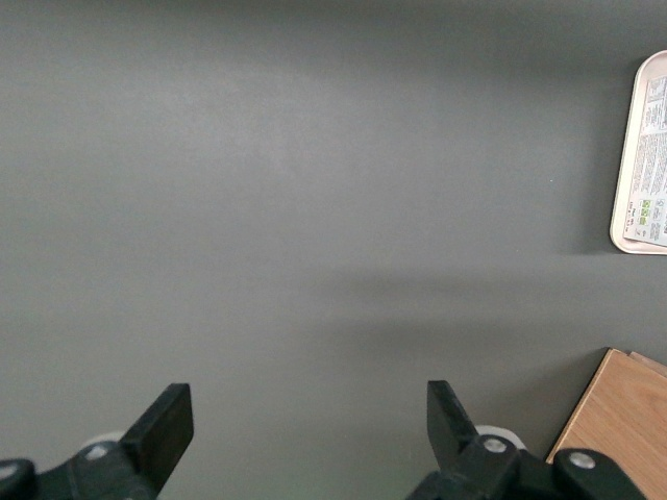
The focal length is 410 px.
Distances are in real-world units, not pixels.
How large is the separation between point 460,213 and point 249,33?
0.365 m

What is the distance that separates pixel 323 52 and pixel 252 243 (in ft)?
0.884

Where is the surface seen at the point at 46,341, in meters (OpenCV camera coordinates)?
(-0.428, 0.127, 0.593)

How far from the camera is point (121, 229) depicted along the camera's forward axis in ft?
1.845

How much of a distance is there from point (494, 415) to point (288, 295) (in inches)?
15.17

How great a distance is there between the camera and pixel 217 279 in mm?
579

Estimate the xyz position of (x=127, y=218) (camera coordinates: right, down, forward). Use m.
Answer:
(-0.290, -0.052, 0.559)

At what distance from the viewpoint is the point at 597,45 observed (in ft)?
1.701

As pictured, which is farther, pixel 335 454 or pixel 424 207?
pixel 335 454

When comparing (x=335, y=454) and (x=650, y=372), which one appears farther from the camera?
(x=335, y=454)

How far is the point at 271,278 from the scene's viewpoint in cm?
58.0

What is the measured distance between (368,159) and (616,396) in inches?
18.59

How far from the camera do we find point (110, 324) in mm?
590

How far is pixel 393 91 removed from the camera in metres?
0.529

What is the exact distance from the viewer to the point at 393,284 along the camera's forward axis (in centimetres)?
58.1

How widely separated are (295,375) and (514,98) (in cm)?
49.5

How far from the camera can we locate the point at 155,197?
554 millimetres

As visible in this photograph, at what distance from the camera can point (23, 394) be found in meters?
0.609

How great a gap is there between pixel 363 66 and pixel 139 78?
0.292 metres

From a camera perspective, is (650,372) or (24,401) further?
(24,401)

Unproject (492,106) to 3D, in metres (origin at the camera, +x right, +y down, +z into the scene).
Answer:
(0.207, -0.197, 0.533)
